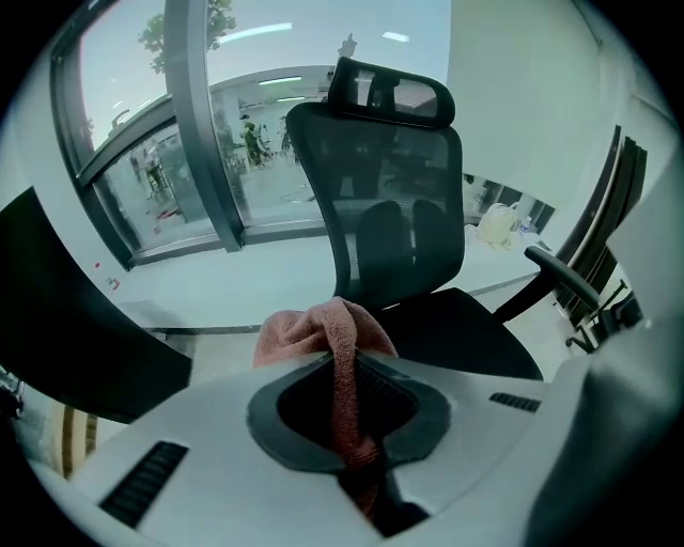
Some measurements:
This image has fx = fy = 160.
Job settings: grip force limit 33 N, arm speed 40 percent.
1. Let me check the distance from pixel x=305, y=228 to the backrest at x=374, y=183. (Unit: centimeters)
About 45.7 centimeters apart.
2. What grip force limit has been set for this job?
33 N
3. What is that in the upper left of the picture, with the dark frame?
It's a large glass window.
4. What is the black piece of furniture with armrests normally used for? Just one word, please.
Sitting
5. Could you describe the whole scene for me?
This looks like an office, seen through a round wide-angle view from a camera on a robot or gripper. A pinkish-brown cloth hangs over the dark gripper in front, with a black office chair behind it. Beyond the chair are a pale wall and a large window with a tree and room lights showing in the glass.
